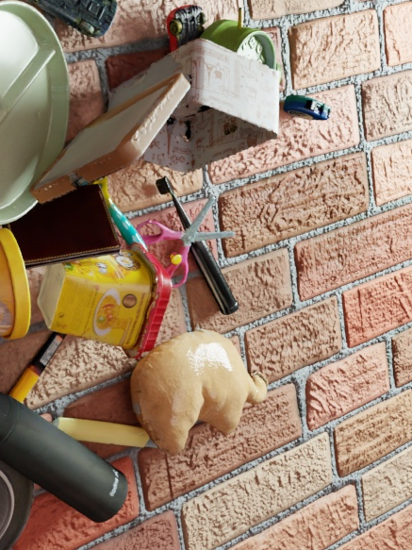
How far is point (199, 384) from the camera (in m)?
1.069
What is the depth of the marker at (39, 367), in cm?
101.6
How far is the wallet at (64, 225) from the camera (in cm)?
96.0
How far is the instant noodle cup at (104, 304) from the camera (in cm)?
98.9
